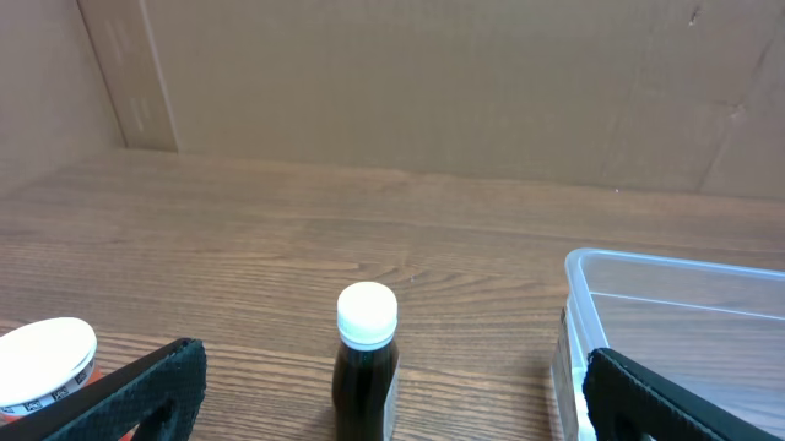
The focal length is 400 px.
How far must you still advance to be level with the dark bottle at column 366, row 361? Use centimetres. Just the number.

6.6

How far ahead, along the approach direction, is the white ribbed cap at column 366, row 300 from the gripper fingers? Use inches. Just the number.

3.3

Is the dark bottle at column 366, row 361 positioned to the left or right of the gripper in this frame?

left

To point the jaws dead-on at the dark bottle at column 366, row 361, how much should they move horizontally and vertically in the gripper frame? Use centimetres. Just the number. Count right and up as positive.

[-1.2, -6.7]

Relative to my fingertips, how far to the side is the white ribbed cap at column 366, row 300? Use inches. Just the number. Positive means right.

-0.5

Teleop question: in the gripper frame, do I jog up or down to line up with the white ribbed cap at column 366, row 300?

down

